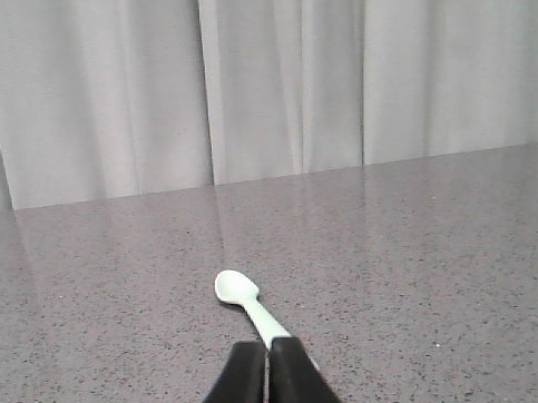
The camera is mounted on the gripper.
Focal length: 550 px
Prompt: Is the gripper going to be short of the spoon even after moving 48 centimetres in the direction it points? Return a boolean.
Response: False

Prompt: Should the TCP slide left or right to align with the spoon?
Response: left

